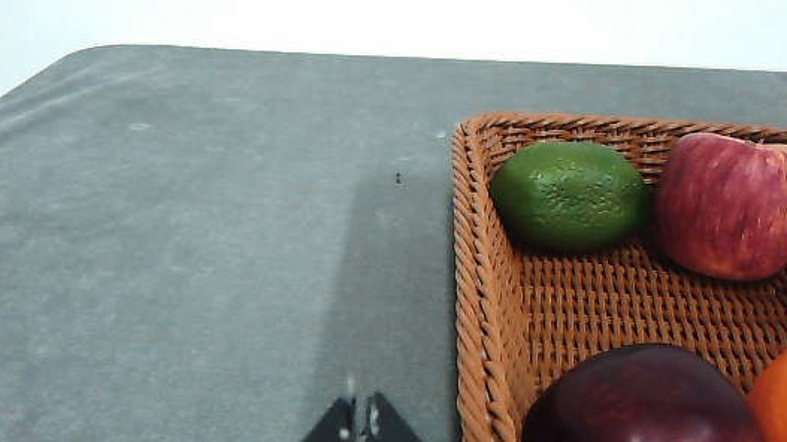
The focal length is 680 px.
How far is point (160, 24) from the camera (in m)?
0.723
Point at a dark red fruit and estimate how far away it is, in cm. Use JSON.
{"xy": [645, 441], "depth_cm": 19.0}
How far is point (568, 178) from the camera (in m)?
0.341
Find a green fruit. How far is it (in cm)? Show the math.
Position in the image: (571, 191)
Edges: (569, 141), (569, 254)
Size in pixels = 254 − 141 = 113 px
Real size ≈ 5.9 cm
Distance = focal length × real size / size in pixels = 680 × 5.9 / 113 = 35.5 cm
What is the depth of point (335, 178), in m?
0.475
